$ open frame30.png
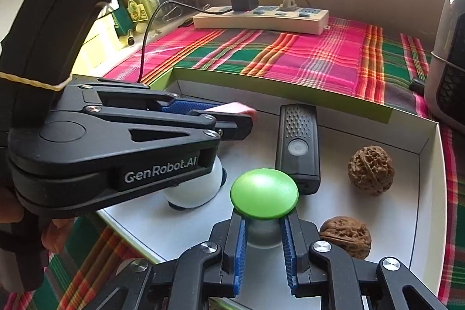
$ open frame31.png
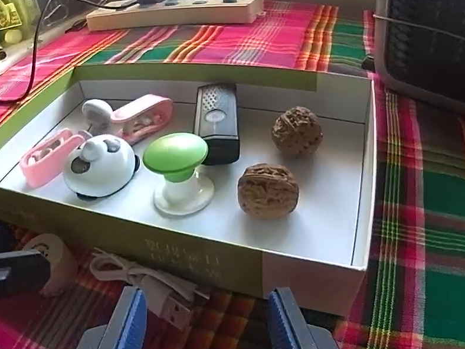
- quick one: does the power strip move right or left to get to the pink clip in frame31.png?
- left
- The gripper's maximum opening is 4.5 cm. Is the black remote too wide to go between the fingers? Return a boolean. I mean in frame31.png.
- false
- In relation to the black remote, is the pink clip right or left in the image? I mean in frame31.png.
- left
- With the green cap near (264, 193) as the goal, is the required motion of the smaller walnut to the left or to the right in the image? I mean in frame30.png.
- left
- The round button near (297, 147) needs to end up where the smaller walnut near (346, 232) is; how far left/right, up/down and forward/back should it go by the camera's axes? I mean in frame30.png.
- 1.9 cm to the right / 4.1 cm down / 4.0 cm back
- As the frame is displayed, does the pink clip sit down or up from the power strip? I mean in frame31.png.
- down
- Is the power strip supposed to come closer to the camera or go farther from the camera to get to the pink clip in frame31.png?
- closer
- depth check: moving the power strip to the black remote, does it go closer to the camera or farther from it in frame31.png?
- closer
